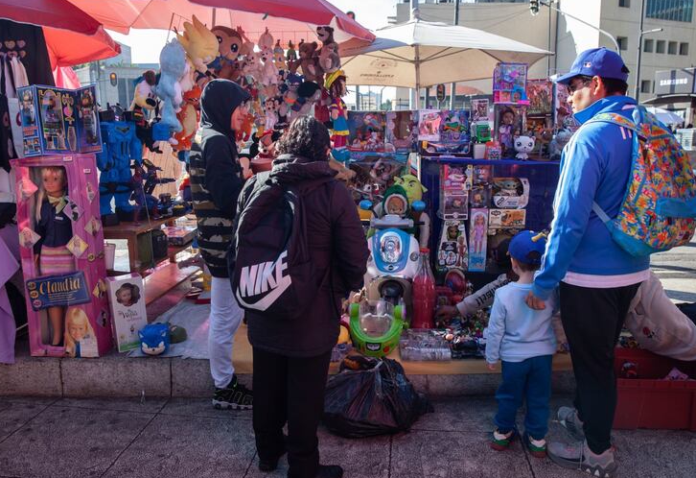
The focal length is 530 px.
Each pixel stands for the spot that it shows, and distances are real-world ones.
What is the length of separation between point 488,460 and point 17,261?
3.54 metres

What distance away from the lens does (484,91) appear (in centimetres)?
3328

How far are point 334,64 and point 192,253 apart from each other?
3.17m

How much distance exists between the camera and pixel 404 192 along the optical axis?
480 centimetres

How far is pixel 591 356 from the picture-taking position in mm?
2633

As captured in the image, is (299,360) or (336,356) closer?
(299,360)

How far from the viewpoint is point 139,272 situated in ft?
14.8

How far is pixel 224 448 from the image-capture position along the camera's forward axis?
308 cm

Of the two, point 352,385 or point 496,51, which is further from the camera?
point 496,51

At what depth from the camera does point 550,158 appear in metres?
5.02

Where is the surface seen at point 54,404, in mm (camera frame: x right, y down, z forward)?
(-2035, 1145, 3628)

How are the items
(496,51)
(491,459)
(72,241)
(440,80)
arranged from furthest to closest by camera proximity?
(440,80) → (496,51) → (72,241) → (491,459)

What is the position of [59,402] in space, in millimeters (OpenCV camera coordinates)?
(-2012, 1142, 3659)

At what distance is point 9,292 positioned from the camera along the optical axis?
4.08m

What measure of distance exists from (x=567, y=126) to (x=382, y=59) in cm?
490

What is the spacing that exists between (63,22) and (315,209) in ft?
10.9

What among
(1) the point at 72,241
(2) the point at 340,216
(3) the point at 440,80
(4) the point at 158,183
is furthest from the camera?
(3) the point at 440,80

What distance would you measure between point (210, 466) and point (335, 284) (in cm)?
133

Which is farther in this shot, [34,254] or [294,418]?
[34,254]

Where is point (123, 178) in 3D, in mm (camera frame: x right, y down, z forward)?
(-1896, -514, 4418)

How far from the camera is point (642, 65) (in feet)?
127

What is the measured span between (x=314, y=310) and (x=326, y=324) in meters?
0.10

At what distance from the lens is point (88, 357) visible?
3.70 m
